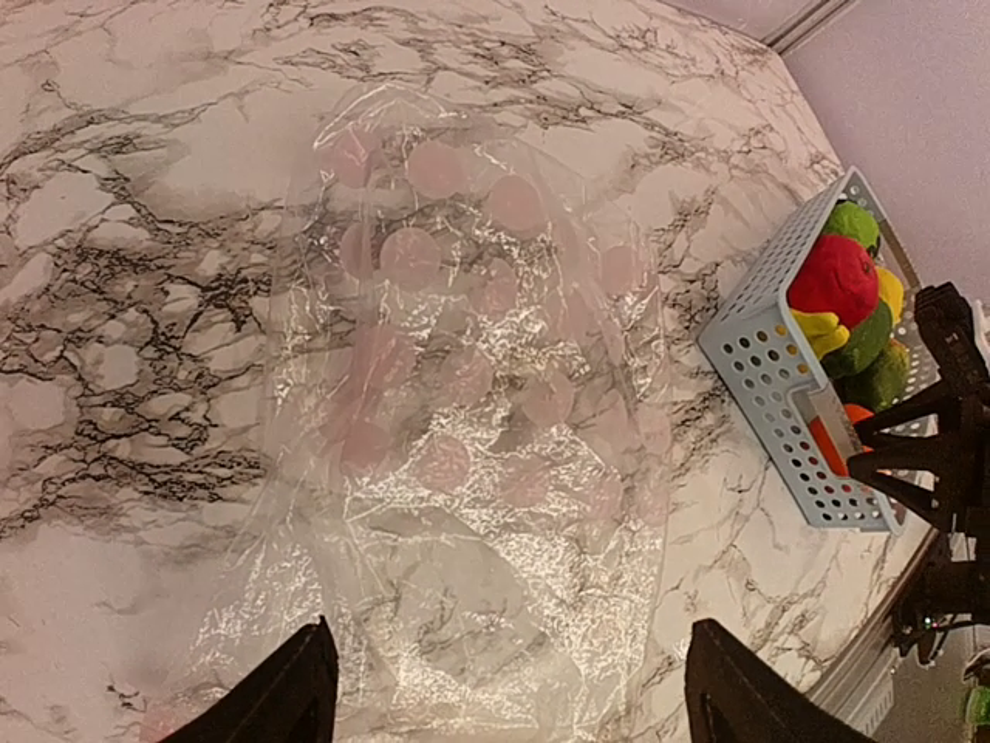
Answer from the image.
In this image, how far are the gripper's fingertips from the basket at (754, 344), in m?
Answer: 0.276
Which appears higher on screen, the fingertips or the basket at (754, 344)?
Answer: the basket at (754, 344)
